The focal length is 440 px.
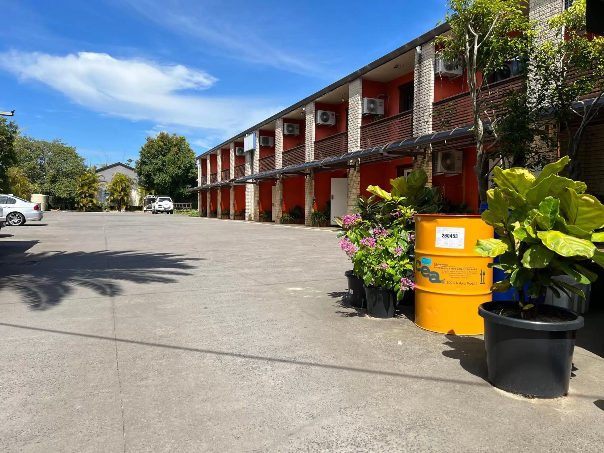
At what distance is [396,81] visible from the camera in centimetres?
1855

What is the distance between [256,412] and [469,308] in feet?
8.72

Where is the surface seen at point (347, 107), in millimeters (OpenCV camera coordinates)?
(2338, -6180, 22703)

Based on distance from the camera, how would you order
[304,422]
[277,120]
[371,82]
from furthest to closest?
1. [277,120]
2. [371,82]
3. [304,422]

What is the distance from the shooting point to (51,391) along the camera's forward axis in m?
3.38

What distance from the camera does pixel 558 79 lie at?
691 cm

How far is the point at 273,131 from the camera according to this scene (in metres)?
30.4

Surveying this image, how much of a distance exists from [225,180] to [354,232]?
32.2 metres

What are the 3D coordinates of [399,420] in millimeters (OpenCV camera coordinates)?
(651, 1299, 2943)

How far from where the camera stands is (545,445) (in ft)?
8.64

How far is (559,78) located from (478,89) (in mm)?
1532

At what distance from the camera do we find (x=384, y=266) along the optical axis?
5066mm

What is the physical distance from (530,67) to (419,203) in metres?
7.23

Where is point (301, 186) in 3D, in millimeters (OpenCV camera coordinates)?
(-44, -2487, 27594)

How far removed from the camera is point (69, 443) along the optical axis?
2.66m

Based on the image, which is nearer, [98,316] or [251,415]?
[251,415]

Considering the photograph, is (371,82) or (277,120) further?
(277,120)

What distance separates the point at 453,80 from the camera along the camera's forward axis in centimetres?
1505

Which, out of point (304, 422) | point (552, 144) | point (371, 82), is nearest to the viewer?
point (304, 422)

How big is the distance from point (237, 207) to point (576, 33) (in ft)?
104

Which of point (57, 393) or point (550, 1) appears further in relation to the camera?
point (550, 1)

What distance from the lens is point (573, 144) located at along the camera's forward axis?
7.66m

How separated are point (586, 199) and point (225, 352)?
10.8 ft
